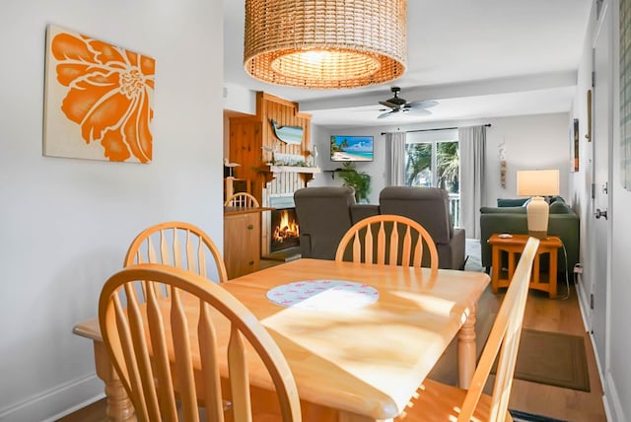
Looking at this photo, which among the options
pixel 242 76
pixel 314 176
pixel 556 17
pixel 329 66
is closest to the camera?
pixel 329 66

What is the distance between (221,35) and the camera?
286cm

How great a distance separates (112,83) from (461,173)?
7074 millimetres

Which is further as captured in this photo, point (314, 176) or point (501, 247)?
point (314, 176)

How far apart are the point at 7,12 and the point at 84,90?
0.40 m

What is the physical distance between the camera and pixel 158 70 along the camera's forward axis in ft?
7.95

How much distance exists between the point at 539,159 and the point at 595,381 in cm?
613

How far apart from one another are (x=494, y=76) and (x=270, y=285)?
504 cm

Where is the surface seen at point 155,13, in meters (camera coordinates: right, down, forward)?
(-0.88, -1.08, 2.39)

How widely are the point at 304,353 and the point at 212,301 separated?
343 mm

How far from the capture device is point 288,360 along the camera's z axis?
90 centimetres

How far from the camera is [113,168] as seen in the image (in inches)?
86.9

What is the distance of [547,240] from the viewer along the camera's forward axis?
4.14 m

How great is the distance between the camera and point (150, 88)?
235 cm

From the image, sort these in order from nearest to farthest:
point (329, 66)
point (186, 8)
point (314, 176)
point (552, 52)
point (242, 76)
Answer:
1. point (329, 66)
2. point (186, 8)
3. point (552, 52)
4. point (242, 76)
5. point (314, 176)

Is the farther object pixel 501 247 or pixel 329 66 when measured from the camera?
pixel 501 247

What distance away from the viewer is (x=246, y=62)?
1476 mm

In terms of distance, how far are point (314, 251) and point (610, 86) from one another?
127 inches

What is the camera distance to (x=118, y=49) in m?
2.19

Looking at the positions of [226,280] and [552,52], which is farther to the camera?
[552,52]

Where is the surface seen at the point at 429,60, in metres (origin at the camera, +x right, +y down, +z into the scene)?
(1.26, -1.66, 4.84)

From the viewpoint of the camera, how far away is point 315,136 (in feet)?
28.5

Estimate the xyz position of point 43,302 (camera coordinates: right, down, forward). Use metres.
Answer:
(-1.20, 0.40, 1.94)
